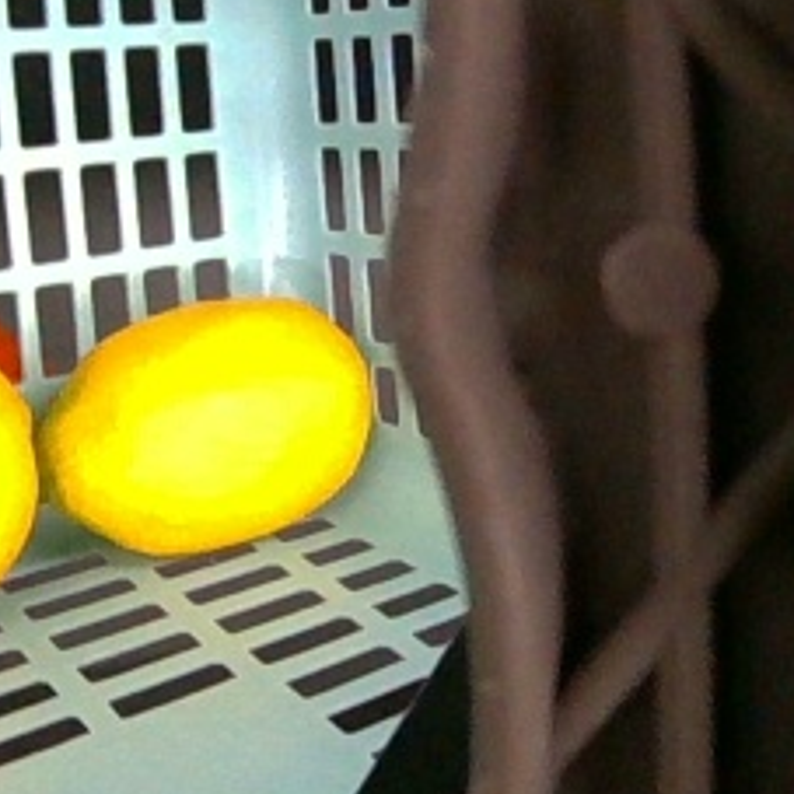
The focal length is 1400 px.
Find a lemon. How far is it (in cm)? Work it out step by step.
Pixel: (215, 421)
Edges: (168, 312), (245, 541)
Span in pixels = √((245 - 168)² + (541 - 312)²) = 242 px
Actual span ≈ 5.3 cm
Depth = focal length · actual span / span in pixels = 1400 · 5.3 / 242 = 30.7 cm
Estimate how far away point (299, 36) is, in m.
0.34
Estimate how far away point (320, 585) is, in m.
0.30
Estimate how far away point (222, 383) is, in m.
0.30
